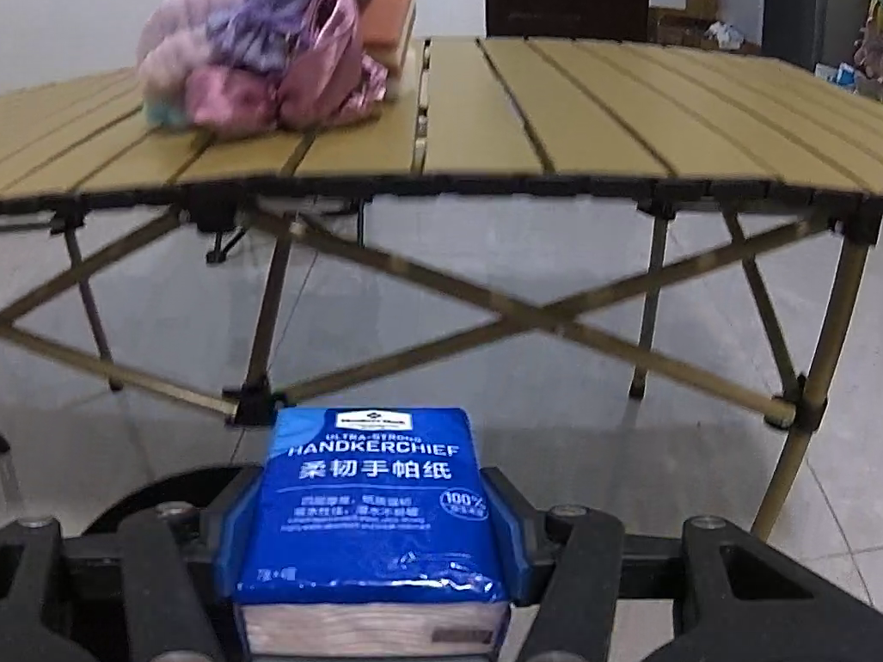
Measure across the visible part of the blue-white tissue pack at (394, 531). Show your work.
Real span ≈ 4.2 cm
Edges: (252, 531), (491, 531)
Span in the image = 491 - 252 = 239 px
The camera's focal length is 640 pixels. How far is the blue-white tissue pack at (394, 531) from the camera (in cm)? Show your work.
Depth = focal length * real span / span in the image = 640 * 4.2 / 239 = 11.2 cm
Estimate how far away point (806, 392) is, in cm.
37.5
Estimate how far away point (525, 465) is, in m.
0.789
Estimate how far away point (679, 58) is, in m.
0.609
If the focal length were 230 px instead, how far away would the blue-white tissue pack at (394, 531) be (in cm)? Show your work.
Depth = focal length * real span / span in the image = 230 * 4.2 / 239 = 4.0 cm
